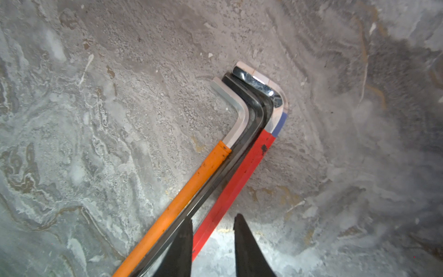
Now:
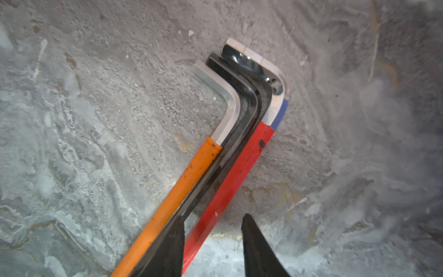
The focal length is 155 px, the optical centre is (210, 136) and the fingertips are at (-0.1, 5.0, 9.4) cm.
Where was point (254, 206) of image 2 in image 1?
[256, 205]
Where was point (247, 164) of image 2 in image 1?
[251, 165]
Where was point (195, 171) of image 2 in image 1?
[207, 169]
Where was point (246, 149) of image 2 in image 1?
[251, 153]
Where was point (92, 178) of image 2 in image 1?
[117, 171]
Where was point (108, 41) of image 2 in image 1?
[142, 58]
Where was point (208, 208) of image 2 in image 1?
[215, 205]
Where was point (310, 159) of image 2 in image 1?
[308, 166]
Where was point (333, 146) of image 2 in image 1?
[329, 155]
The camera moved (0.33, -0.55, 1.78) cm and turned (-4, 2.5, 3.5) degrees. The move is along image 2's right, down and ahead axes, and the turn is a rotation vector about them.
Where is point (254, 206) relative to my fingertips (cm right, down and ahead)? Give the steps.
Same point in image 1: (256, 205)
Lens distortion: small
Corrected for the turn = (256, 205) rotated by (4, -2.5, -3.5) degrees = (251, 189)
Shift in y = 189 - 206 = -17 px
Pixels from centre = 189 - 136 = 53 px
Depth = (focal length * move down - pixels from centre * move ahead) / shift = (155 * (-0.55) - 53 * 1.78) / (-17) = (-85.25 - 94.34) / (-17) = -179.59 / (-17) = 10.6 cm
Right of the camera ~ 3.0 cm
Down from the camera ~ 4.5 cm
Offset = (right, down, depth) - fingertips = (3.0, 4.5, 10.6) - (-0.1, 5.0, 9.4) = (3.1, -0.5, 1.2) cm
Between the fingers? maybe
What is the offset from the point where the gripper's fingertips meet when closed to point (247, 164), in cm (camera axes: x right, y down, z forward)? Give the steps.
Same point in image 1: (251, 165)
Lens distortion: small
Corrected for the turn = (251, 165) rotated by (4, -2.5, -3.5) degrees = (245, 151)
Shift in y = 151 - 164 = -13 px
Pixels from centre = 151 - 136 = 15 px
Depth = (focal length * move down - pixels from centre * move ahead) / shift = (155 * (-0.55) - 15 * 1.78) / (-13) = (-85.25 - 26.7) / (-13) = -111.95 / (-13) = 8.6 cm
Right of the camera = (x - centre x) * depth / focal length = (247 - 210) * 8.6 / 155 = 2.1 cm
Down from the camera = (y - centre y) * depth / focal length = (164 - 136) * 8.6 / 155 = 1.6 cm
Offset = (right, down, depth) - fingertips = (2.1, 1.6, 8.6) - (-0.1, 5.0, 9.4) = (2.2, -3.4, -0.8) cm
Between the fingers? no
